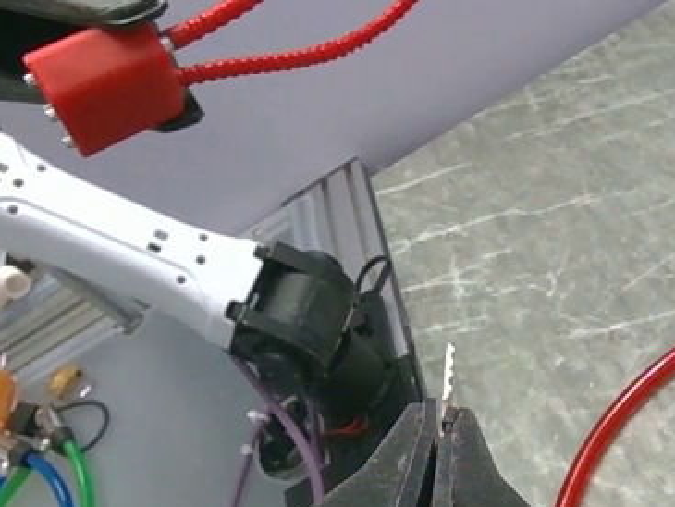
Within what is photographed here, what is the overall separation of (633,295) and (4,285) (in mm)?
832

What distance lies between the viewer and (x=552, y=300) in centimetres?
59.7

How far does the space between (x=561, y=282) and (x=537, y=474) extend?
0.522ft

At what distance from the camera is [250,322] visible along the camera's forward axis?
53.0 centimetres

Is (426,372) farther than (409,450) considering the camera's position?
Yes

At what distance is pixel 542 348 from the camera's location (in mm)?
573

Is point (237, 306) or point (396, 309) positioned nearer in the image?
point (237, 306)

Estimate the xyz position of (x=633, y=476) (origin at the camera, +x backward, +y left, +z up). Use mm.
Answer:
(-469, -184, -138)

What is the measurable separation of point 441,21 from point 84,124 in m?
0.61

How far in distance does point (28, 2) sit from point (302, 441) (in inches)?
17.44

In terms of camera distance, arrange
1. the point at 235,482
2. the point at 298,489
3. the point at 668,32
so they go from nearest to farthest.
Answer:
the point at 298,489 → the point at 235,482 → the point at 668,32

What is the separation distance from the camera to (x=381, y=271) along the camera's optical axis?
71.8cm

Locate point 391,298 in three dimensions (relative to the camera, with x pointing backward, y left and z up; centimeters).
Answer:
(-69.8, -4.8, -4.0)

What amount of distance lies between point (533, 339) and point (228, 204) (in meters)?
0.41

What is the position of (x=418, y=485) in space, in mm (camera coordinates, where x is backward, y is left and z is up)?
(-100, -10, -30)

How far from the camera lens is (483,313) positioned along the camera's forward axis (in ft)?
2.06

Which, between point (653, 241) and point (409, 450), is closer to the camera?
point (409, 450)

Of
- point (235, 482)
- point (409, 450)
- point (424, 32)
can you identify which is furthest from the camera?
point (424, 32)

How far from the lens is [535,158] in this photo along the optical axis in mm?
708

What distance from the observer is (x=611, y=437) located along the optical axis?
1.618 ft

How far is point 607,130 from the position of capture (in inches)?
26.68

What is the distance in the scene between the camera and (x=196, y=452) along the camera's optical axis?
71.6 centimetres

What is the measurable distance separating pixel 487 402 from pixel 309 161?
375 millimetres
